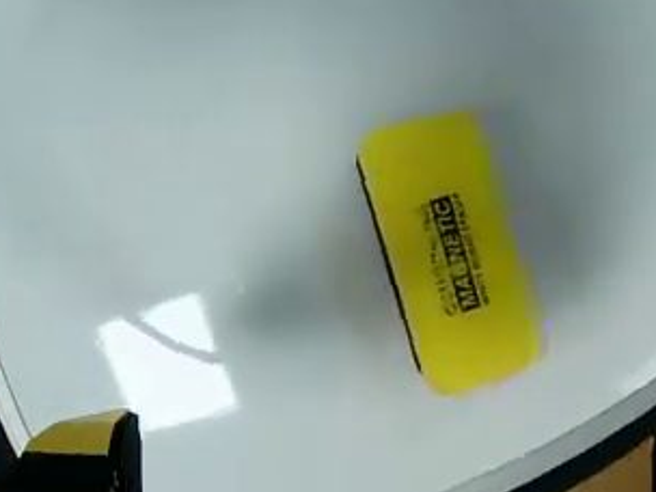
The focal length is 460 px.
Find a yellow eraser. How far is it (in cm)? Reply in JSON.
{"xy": [465, 296], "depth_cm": 17.5}
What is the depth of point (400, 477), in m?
0.193
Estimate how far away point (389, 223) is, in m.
0.171
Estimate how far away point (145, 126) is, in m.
0.178
